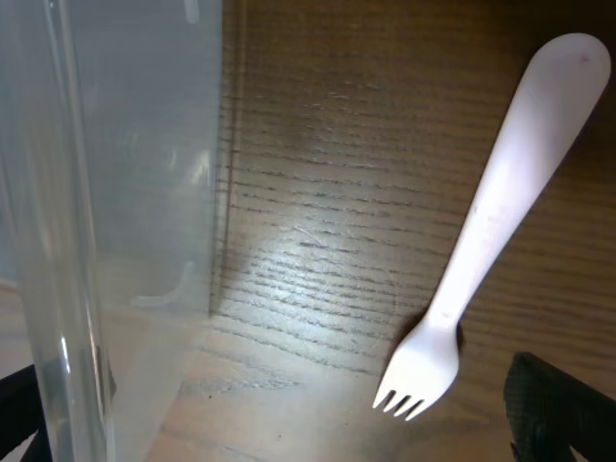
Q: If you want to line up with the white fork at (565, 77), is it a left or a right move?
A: right
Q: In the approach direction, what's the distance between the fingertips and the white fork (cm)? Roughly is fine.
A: 6 cm
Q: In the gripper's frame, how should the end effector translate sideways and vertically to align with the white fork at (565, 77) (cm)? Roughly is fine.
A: right by 8 cm; up by 6 cm
